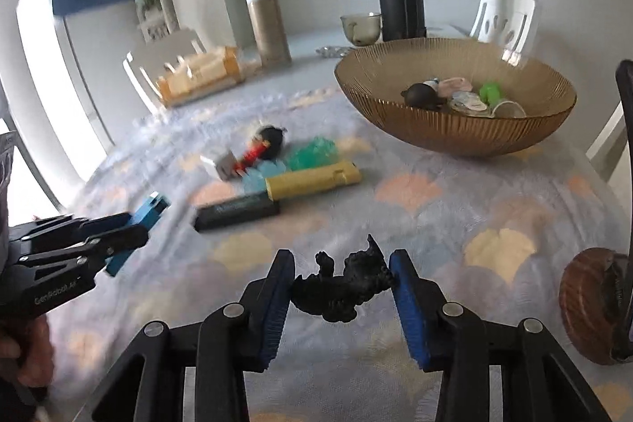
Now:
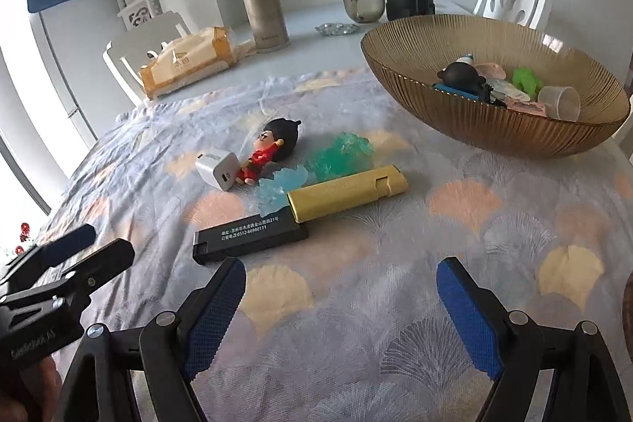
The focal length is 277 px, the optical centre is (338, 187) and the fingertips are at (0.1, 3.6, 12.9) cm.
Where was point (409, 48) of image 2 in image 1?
[384, 69]
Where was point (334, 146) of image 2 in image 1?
[308, 147]
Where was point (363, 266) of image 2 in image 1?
[316, 234]
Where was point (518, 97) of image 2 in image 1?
[473, 107]
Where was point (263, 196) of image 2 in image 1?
[249, 183]
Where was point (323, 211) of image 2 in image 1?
[289, 192]
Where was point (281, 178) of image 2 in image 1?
[264, 170]
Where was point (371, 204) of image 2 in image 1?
[330, 191]
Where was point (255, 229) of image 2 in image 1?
[240, 206]
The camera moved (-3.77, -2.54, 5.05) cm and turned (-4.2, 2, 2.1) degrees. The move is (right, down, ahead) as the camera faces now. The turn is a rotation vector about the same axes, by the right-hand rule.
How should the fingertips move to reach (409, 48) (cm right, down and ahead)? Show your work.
In image 1: (384, 69)
Lens distortion: too large to triangulate
Depth by eye ≈ 28.2 cm
Right of the camera ≈ 8.2 cm
Down from the camera ≈ -16.0 cm
From the fingertips = (right, down, depth) - fingertips = (8.2, -16.0, 28.2) - (0.1, 3.6, 12.9) = (8.1, -19.6, 15.3) cm
Between the fingers? no
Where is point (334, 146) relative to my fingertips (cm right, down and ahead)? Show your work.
In image 1: (308, 147)
Lens distortion: small
Without the rotation = (308, 147) rotated by (4.2, -2, -2.1) degrees = (296, 127)
Disparity in x = 296 - 334 = -38 px
Pixels from centre = 296 - 338 = -42 px
Depth = (focal length * move right - pixels from centre * move ahead) / disparity = (277 * (-3.77) - (-42) * 5.05) / (-38) = (-1044.29 - (-212.1)) / (-38) = -832.19 / (-38) = 21.9 cm
Right of the camera = (x - centre x) * depth / focal length = (334 - 338) * 21.9 / 277 = -0.3 cm
Down from the camera = (y - centre y) * depth / focal length = (146 - 187) * 21.9 / 277 = -3.2 cm
From the fingertips = (right, down, depth) - fingertips = (-0.3, -3.2, 21.9) - (0.1, 3.6, 12.9) = (-0.4, -6.8, 9.0) cm
Between the fingers? no
